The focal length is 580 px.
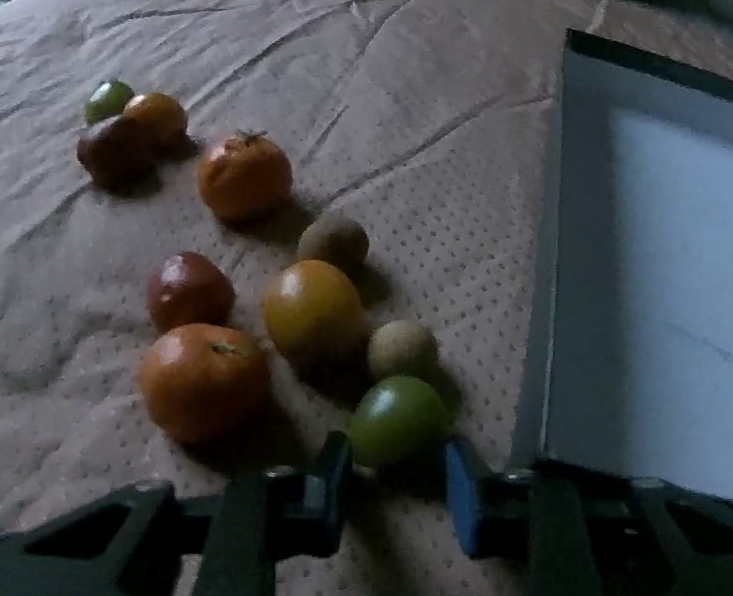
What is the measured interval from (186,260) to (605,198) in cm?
19.3

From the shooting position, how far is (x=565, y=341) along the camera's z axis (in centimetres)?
20.0

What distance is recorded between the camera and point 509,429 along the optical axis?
0.582ft

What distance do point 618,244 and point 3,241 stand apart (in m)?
0.270

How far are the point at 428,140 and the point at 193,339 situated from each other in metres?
0.178

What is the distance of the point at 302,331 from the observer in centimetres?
18.1

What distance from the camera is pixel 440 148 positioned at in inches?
11.21

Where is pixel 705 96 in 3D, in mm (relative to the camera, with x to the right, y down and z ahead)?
(218, -132, 318)

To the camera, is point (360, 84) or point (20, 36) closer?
point (360, 84)

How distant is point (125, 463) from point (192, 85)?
0.812 feet

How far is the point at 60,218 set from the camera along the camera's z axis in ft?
0.768

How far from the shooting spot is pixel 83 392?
173 mm

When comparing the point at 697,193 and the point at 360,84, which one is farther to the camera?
the point at 360,84

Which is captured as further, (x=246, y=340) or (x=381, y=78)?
(x=381, y=78)

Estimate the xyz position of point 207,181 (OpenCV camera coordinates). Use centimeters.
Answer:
(-6.4, -4.7, 22.9)

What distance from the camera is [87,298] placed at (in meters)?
0.202

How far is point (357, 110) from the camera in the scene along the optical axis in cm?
30.8

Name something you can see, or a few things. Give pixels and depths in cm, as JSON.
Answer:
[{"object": "white floor", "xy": [703, 294], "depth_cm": 22.4}]
